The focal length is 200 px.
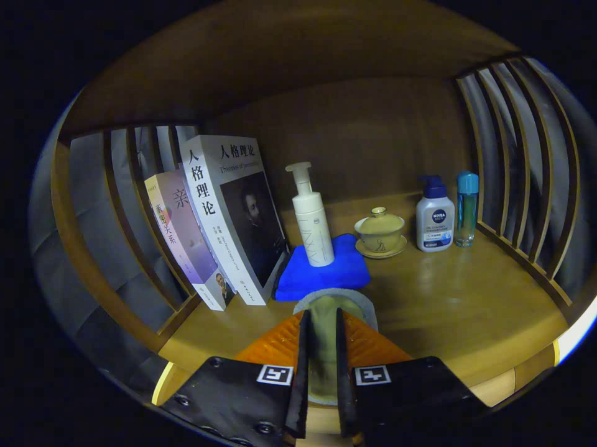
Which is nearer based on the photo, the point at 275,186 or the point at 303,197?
the point at 303,197

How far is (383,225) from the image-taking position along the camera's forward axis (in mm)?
285

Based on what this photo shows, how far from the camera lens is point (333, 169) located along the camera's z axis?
0.356 metres

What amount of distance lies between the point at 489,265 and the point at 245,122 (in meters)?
0.517

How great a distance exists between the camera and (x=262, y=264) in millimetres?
285

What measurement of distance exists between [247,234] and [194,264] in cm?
8.6

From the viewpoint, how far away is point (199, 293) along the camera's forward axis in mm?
259

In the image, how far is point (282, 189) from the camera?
1.280 feet

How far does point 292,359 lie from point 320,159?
13.83 inches

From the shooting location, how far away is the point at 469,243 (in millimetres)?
251

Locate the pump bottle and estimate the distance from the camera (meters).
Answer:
(311, 217), 0.285 meters

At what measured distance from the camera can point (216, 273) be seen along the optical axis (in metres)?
0.275

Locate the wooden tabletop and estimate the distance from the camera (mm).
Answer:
[472, 292], 167 mm

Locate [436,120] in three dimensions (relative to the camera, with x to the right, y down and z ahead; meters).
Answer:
(0.241, -0.226, 0.263)

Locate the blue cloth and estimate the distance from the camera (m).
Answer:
(323, 273), 0.276 m

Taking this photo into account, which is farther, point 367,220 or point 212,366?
point 367,220

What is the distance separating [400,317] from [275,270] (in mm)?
205

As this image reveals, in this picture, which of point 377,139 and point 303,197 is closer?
point 303,197

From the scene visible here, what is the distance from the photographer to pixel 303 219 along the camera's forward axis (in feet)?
0.945

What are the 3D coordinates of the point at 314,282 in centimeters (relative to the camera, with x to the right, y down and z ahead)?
(2.0, 9.0, 26.0)
